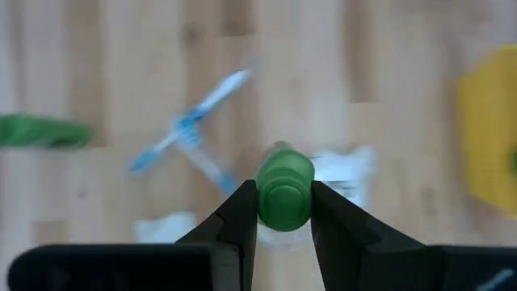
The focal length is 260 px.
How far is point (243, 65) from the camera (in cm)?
29.1
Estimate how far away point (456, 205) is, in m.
0.28
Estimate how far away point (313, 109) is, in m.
0.29
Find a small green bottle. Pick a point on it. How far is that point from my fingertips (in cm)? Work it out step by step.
Where the fingertips would meet: at (283, 191), depth ≈ 10.9 cm
Small green bottle: at (283, 192), depth ≈ 9.3 cm
Ahead = object depth − fingertip depth = 9.3 − 10.9 = -1.6 cm
Right of the fingertips ≈ -0.1 cm
Down from the fingertips ≈ -0.2 cm
Distance = √(ahead² + right² + down²) = √((-1.6)² + (-0.1)² + (-0.2)²) = 1.6 cm
